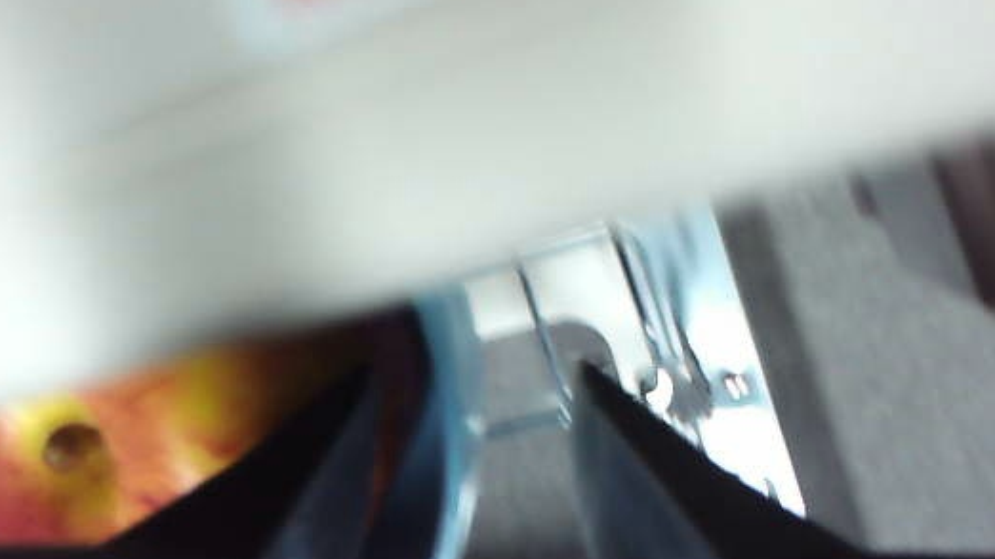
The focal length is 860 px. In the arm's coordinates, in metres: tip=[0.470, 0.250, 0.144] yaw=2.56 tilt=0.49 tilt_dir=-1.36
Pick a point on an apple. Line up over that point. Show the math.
Apple: pixel (65, 460)
Where the gripper would land: (479, 384)
Gap right in the image ~ -0.054 m
Gap up in the image ~ -0.010 m
Image right, in the arm's axes = (cos(yaw), sin(yaw)) = (cos(2.56), sin(2.56)) = (-0.836, 0.549)
Image up, in the arm's axes = (-sin(yaw), cos(yaw)) = (-0.549, -0.836)
Move = gap right * image right + gap up * image up = -0.054 * (-0.836, 0.549) + (-0.010) * (-0.549, -0.836) = (0.051, -0.021) m
Goal = tip + move = (0.470, 0.250) + (0.051, -0.021) = (0.521, 0.229) m
Length of the move = sqrt(0.051**2 + (-0.021)**2) = 0.055 m
Already lined up (within 0.02 m)? 0.055 >= 0.02, so no
